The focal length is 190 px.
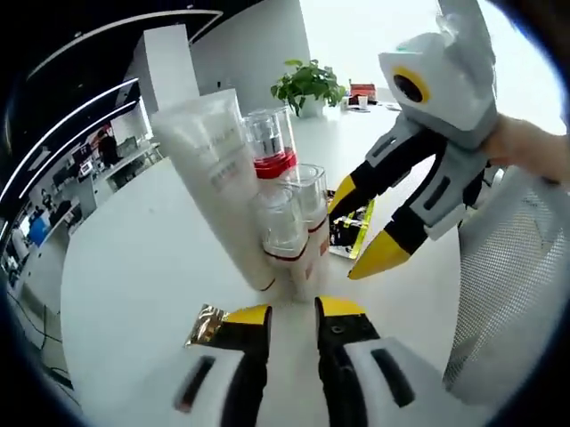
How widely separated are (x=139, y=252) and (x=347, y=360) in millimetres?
383

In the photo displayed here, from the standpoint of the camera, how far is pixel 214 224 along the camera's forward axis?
0.356 feet

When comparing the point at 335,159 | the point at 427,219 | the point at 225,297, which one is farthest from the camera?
the point at 335,159

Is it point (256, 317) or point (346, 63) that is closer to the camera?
point (256, 317)

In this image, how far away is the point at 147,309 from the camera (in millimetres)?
178

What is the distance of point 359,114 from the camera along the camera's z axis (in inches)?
33.77

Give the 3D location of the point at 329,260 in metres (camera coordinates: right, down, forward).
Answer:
(0.048, 0.056, 0.212)

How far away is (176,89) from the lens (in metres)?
1.913

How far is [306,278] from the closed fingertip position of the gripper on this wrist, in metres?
0.027

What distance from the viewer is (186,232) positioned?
0.971 ft

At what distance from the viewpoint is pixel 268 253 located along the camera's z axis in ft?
0.426

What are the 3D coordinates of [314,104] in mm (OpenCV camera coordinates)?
(133, -555, 842)

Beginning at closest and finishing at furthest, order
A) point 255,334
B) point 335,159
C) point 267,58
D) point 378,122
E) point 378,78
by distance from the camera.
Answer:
point 255,334
point 335,159
point 378,122
point 378,78
point 267,58

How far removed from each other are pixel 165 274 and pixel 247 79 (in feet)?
10.174

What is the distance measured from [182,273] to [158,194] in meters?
0.365

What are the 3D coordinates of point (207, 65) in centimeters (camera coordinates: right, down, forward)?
(-146.1, -266.7, 236.8)

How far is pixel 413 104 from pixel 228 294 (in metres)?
0.248

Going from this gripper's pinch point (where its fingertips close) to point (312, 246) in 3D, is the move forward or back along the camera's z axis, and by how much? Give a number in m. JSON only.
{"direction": "forward", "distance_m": 0.019}

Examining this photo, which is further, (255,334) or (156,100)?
(156,100)

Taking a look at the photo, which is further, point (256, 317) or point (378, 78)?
point (378, 78)

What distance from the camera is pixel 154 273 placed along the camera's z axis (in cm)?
22.8

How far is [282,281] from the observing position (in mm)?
151

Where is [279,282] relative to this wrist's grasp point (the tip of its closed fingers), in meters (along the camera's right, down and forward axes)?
(-0.006, 0.010, 0.032)

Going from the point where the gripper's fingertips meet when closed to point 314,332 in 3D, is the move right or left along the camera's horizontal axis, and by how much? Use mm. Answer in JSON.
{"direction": "right", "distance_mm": 27}

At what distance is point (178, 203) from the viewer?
1.270 ft

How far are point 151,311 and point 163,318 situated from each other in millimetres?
27

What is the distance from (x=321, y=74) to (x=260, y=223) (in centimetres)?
96.0
